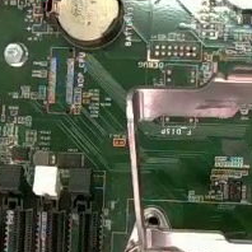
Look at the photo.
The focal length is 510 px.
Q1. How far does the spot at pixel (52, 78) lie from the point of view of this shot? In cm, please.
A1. It's 16.8 cm away.

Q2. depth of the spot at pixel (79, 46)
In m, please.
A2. The depth is 0.166 m.

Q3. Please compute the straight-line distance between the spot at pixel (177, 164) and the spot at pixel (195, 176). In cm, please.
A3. Roughly 0.7 cm in a straight line.

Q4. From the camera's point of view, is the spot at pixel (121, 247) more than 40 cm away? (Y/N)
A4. N.

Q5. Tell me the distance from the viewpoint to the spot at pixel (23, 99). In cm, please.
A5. Maybe 16.9 cm.

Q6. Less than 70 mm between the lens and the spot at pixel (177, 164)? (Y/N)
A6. N.

